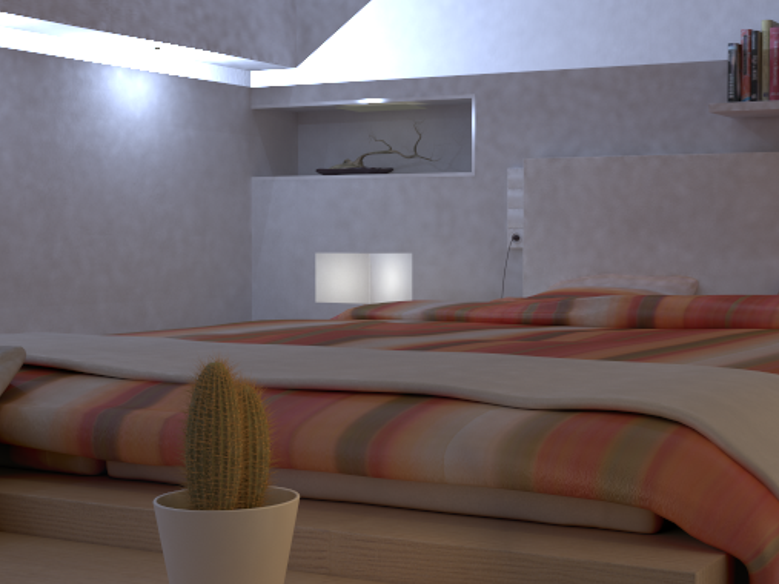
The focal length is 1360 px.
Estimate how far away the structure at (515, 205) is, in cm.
490.3
